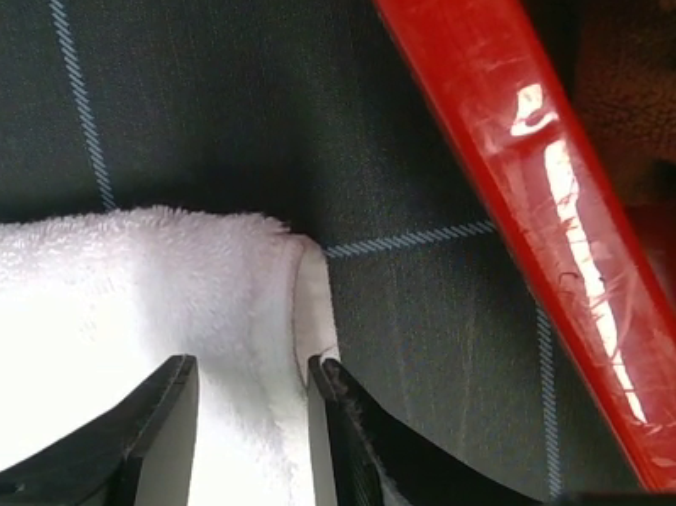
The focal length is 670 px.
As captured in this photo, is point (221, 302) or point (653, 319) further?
point (221, 302)

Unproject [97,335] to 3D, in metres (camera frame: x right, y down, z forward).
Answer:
(-0.059, 0.020, 0.157)

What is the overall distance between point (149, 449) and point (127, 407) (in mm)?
20

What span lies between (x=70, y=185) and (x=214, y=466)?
8.2cm

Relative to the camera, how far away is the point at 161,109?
0.16 meters

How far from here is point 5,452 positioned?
0.17 m

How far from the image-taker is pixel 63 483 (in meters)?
0.07

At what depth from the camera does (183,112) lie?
161 millimetres

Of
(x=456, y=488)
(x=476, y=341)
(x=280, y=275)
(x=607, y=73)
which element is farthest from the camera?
(x=476, y=341)

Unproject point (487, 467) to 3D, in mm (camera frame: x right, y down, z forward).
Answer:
(41, 60, 185)

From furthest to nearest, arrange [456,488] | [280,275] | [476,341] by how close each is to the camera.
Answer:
[476,341] > [280,275] > [456,488]

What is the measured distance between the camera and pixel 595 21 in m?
0.12

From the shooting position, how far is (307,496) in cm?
16.9

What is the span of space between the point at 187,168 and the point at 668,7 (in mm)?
106

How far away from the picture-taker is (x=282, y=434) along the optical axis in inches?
6.41

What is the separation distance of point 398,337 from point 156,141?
0.08 meters

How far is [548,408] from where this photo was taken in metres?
0.18

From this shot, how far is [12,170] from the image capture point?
16.4cm

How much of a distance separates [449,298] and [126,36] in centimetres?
10.2

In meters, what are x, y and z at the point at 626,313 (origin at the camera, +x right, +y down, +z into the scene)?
(0.038, 0.008, 0.092)

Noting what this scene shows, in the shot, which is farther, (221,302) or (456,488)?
(221,302)

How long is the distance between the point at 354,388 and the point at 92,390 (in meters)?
0.08

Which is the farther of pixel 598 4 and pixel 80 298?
pixel 80 298
